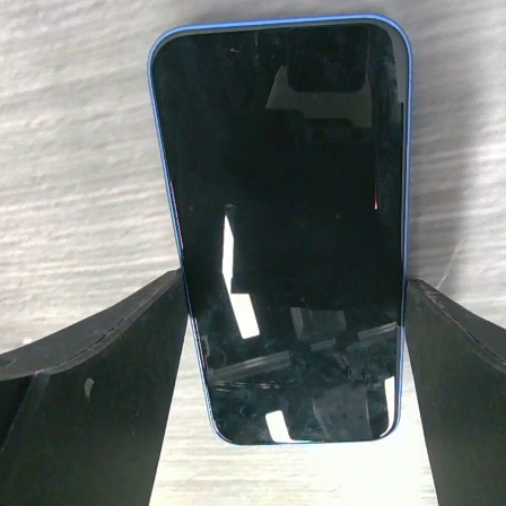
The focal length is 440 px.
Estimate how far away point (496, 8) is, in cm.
11.3
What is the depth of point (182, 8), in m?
0.13
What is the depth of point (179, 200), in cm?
13.4
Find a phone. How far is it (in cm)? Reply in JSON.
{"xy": [279, 189], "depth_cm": 13.0}
